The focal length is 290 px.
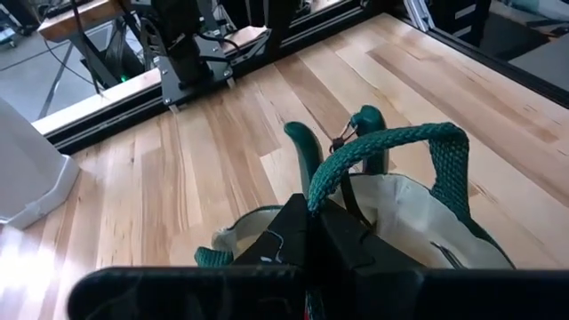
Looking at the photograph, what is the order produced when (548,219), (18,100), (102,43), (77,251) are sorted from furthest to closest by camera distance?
(18,100) > (102,43) > (77,251) > (548,219)

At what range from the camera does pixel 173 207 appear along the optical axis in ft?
1.171

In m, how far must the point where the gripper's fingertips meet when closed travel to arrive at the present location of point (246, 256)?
0.050

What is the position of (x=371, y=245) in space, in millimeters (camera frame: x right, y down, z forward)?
(20, 19, 67)

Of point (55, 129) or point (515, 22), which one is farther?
point (515, 22)

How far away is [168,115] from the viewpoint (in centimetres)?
49.7

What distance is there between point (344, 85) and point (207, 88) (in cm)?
22.8

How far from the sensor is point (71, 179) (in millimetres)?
436

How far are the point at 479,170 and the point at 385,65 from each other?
21.4 centimetres

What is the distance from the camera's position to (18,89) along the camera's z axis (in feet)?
10.042

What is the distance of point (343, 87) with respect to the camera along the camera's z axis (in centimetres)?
41.7

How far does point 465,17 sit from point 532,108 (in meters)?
0.371

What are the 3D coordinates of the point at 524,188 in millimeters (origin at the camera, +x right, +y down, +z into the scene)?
(216, 23, 259)

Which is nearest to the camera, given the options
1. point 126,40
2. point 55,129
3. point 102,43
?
point 55,129

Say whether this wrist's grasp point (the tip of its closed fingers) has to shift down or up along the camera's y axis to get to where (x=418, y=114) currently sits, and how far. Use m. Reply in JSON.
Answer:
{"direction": "up", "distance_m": 0.078}

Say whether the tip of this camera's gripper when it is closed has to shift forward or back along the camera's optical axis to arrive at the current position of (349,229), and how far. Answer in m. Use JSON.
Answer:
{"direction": "back", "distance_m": 0.035}

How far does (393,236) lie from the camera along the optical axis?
117 mm

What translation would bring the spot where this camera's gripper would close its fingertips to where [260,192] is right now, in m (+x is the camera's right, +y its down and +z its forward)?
(-0.041, 0.016, 0.227)

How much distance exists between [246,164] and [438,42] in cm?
33.8

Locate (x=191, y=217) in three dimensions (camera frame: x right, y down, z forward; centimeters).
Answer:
(-11.2, 6.5, 33.9)

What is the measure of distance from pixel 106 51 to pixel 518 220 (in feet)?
6.098

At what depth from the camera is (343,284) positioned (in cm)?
6.6

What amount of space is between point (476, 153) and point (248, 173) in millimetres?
253

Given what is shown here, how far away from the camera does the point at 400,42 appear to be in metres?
0.453

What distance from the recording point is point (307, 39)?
51.1 cm

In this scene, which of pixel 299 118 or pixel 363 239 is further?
pixel 299 118

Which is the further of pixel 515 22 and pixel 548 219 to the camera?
pixel 515 22
